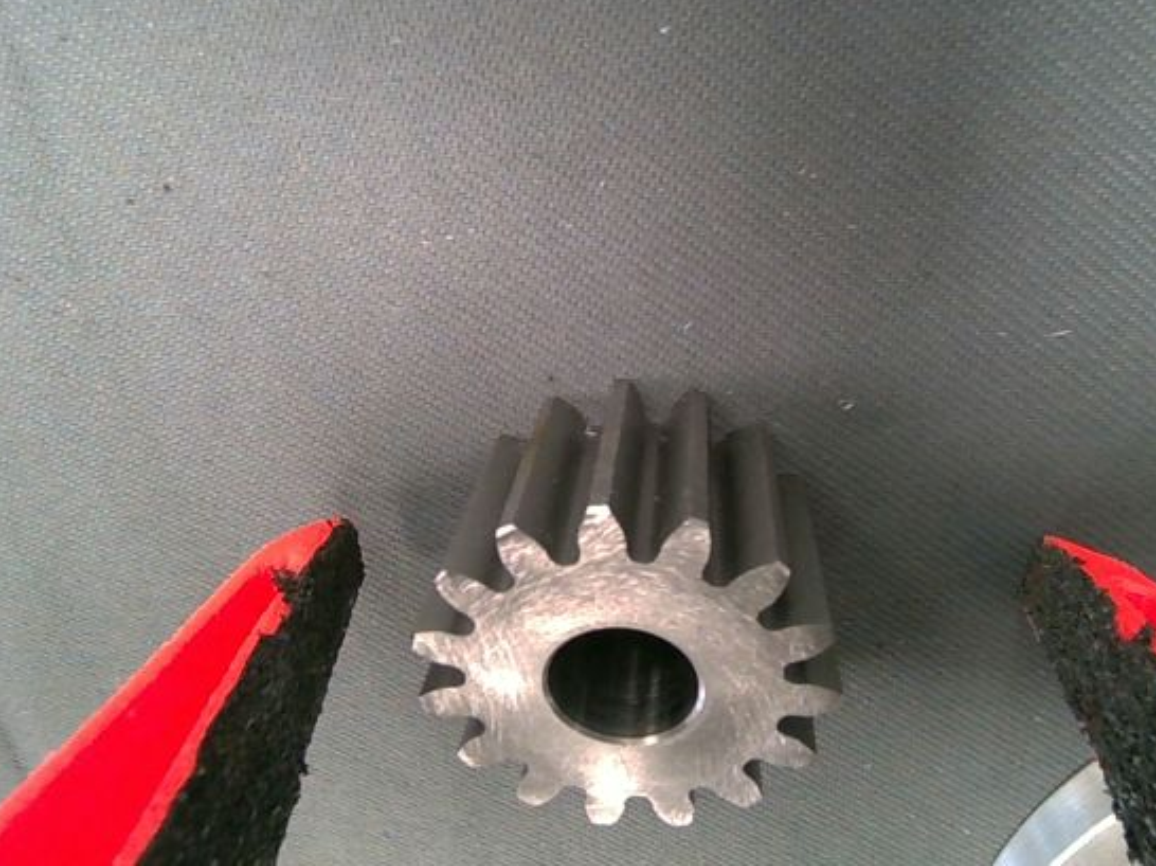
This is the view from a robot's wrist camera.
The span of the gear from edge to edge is 4.0 cm.
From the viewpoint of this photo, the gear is 7.3 cm away.
